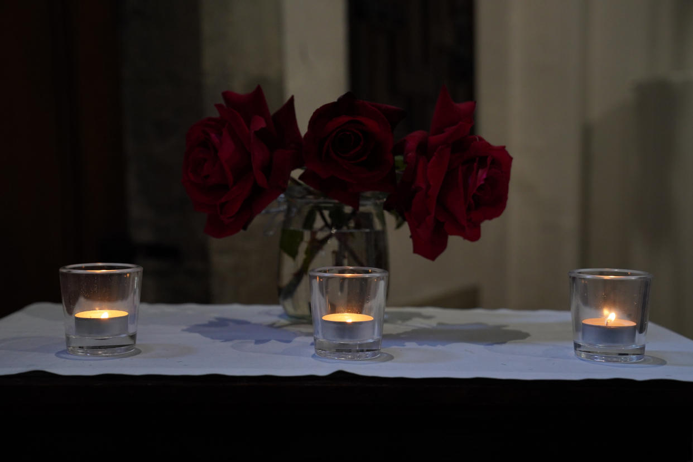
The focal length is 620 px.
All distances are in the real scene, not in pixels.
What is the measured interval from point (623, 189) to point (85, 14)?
2.28m

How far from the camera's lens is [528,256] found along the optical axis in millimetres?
3127

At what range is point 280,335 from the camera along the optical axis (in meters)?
0.78

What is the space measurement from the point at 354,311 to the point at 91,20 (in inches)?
58.6

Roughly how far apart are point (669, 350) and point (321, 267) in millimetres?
410

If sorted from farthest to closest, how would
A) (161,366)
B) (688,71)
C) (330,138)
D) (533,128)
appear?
1. (533,128)
2. (688,71)
3. (330,138)
4. (161,366)

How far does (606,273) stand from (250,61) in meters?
1.26

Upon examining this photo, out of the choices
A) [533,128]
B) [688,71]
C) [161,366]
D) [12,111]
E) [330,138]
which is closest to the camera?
[161,366]

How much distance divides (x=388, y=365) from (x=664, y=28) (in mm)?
2566

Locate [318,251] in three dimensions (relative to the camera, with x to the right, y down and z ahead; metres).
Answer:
(-0.04, 0.03, 0.83)

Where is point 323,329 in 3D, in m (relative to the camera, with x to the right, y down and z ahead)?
(-0.02, 0.10, 0.64)

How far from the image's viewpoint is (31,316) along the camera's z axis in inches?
34.9

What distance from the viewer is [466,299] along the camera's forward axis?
9.19 ft

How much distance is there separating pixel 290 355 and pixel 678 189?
242cm

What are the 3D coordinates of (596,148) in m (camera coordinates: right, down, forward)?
(1.17, -0.39, 2.91)

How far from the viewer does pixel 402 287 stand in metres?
2.20

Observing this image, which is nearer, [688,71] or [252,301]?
[252,301]

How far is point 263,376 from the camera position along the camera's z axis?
579 millimetres

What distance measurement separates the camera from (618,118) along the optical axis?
281cm

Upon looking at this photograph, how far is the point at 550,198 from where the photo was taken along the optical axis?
3.03 m

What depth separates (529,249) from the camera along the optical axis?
312cm

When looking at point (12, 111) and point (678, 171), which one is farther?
point (678, 171)

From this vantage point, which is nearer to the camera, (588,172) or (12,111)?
(12,111)
